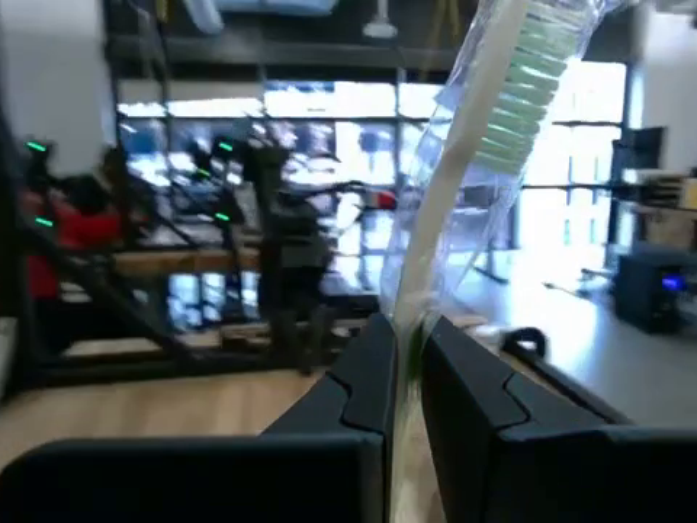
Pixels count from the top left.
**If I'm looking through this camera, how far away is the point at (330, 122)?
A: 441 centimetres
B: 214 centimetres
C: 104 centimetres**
A

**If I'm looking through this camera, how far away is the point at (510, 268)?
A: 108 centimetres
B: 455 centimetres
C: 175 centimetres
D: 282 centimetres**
B

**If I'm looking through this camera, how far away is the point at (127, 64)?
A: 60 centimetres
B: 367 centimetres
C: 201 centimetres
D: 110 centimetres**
B

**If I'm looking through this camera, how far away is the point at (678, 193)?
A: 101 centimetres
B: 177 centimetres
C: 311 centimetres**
C

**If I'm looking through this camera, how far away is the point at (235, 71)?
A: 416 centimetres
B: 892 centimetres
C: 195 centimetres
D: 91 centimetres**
A

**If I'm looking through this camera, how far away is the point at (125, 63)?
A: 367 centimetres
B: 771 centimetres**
A

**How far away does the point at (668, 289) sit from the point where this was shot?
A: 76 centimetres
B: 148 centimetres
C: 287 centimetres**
C

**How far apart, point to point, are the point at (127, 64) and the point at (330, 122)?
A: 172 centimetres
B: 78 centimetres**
A

